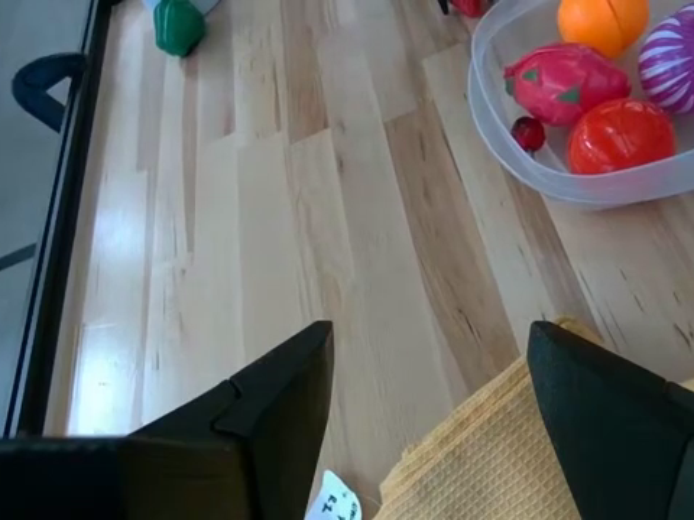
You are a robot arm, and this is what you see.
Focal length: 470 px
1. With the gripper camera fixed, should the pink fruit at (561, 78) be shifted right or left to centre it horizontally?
left
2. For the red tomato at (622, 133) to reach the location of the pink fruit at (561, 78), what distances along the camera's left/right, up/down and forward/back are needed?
left: 24 millimetres; up: 40 millimetres; forward: 25 millimetres
